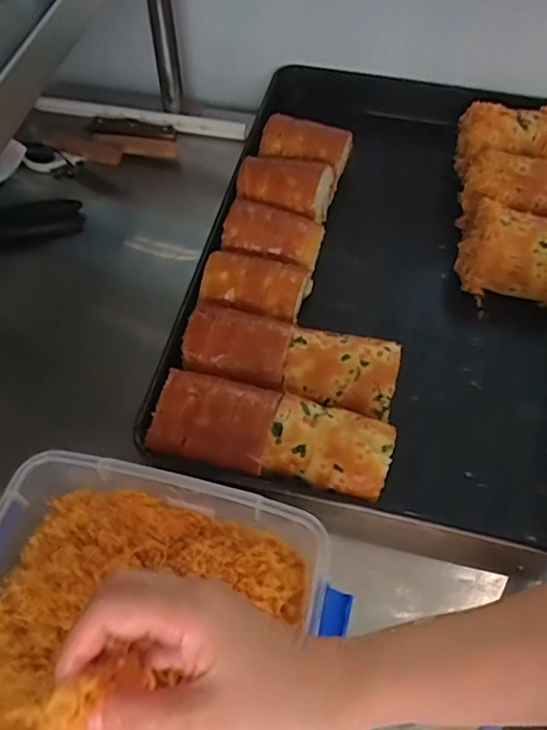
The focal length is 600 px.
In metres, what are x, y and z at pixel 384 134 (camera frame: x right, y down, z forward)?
(0.164, -0.340, 0.877)

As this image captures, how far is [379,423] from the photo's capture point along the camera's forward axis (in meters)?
0.506

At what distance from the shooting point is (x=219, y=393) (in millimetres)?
516

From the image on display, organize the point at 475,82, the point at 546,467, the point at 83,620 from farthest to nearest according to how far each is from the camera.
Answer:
the point at 475,82 → the point at 546,467 → the point at 83,620

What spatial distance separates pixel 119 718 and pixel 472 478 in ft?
1.280

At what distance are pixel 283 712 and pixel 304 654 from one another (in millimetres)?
25

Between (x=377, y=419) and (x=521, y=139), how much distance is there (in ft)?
1.466

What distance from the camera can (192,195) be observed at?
0.882 metres

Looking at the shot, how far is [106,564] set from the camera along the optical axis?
1.458 ft

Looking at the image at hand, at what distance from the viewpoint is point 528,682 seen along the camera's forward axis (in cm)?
27.9

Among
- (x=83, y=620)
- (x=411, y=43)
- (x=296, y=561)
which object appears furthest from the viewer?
(x=411, y=43)

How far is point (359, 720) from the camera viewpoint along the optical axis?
0.865 feet

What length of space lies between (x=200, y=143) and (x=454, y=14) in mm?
420

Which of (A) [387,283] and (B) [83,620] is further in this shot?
(A) [387,283]

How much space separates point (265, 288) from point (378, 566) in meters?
0.275

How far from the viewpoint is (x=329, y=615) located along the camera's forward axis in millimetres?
415

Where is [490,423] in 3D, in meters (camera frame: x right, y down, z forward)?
(0.214, 0.058, 0.586)

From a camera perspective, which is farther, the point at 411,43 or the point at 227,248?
the point at 411,43

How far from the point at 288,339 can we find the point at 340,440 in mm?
109

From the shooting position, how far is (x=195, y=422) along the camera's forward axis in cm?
50.0

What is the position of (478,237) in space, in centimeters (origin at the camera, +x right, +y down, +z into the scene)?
(22.3, -13.8, 64.5)

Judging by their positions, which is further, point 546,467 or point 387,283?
point 387,283

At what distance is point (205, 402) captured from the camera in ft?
1.647
